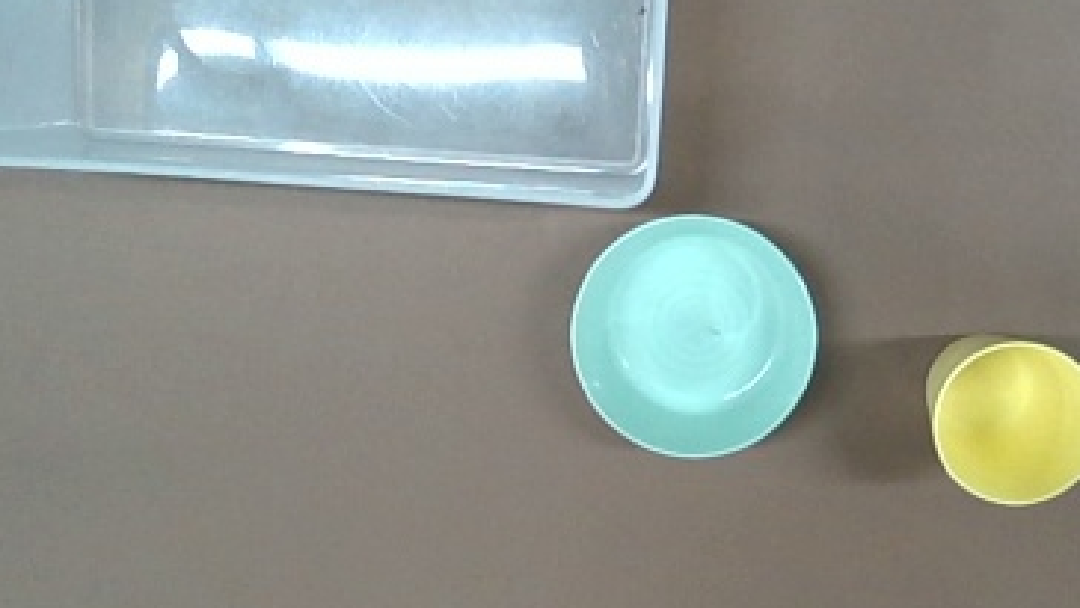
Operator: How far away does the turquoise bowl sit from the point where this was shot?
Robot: I'd estimate 23.6 inches.
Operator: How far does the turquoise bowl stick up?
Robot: Its top is 1.1 inches up.
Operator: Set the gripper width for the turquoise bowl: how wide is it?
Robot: Around 4.7 inches, I'd say.
